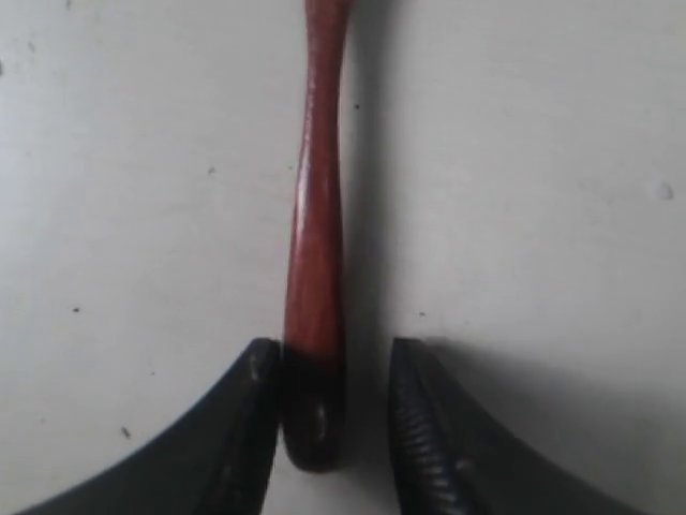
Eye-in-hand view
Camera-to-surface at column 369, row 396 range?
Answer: 126mm
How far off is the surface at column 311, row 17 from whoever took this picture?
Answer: 116mm
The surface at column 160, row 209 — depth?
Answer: 127mm
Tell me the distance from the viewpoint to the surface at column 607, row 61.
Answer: 122mm
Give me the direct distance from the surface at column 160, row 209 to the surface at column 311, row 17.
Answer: 56mm
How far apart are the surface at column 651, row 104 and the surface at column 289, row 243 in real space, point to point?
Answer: 89mm
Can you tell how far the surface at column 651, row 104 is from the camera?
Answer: 121mm
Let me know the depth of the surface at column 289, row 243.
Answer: 125mm
